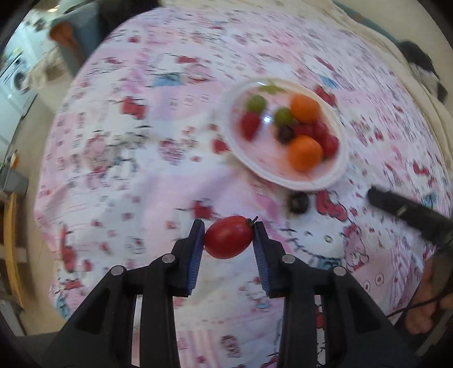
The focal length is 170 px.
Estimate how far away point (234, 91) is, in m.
0.228
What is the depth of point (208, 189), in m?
0.179
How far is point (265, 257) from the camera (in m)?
0.080
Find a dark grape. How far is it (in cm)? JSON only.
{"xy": [297, 201], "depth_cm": 18.7}
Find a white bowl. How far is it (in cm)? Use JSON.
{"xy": [330, 181], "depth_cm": 18.7}
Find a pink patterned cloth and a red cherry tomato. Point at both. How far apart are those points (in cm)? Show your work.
Pink patterned cloth: pixel (127, 158), depth ≈ 19.1 cm
Red cherry tomato: pixel (229, 241), depth ≈ 10.7 cm
Offset across the image ≈ 14.2 cm
Depth offset = 19.1 - 10.7 = 8.4 cm
Total distance = sqrt(offset across the image^2 + depth offset^2) = sqrt(14.2^2 + 8.4^2) = 16.5 cm
